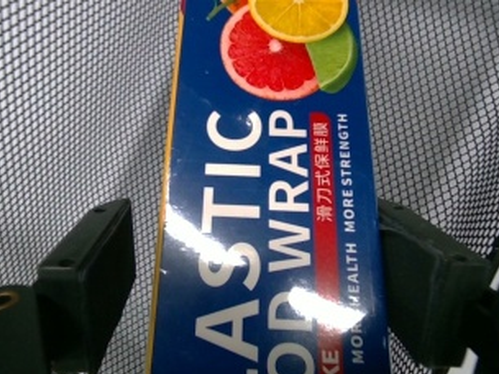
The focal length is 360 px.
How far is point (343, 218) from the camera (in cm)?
8.3
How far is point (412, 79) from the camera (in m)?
0.18
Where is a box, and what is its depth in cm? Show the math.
Pixel: (270, 317)
Edge pixels: (164, 196), (375, 196)
Apparent size = 375 - 164 = 211 px
Real size ~ 5.0 cm
Distance = focal length * real size / apparent size = 360 * 5.0 / 211 = 8.5 cm
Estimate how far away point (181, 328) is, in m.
0.08
